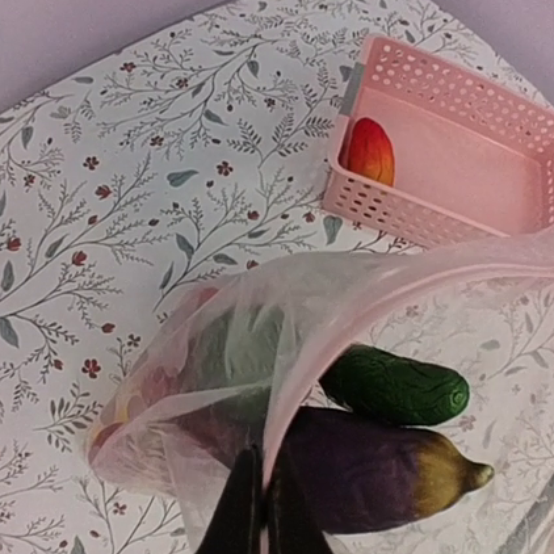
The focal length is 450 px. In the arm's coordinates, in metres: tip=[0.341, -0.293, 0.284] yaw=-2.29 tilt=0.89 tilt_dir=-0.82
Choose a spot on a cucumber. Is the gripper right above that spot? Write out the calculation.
Cucumber: pixel (385, 386)
Where the gripper would land: (223, 444)
Error right in the image ≈ 0.067 m
Error up in the image ≈ 0.028 m
Image right, in the arm's axes = (cos(yaw), sin(yaw)) = (cos(-2.29), sin(-2.29)) = (-0.659, -0.752)
Image up, in the arm's axes = (-sin(yaw), cos(yaw)) = (0.752, -0.659)
Move = error right × image right + error up × image up = 0.067 × (-0.659, -0.752) + 0.028 × (0.752, -0.659) = (-0.023, -0.069) m
Target = tip + move = (0.341, -0.293) + (-0.023, -0.069) = (0.318, -0.362) m
Distance to move = √((-0.023)² + (-0.069)²) = 0.073 m
Lined up (within 0.02 m)? 0.073 ≥ 0.02, so no
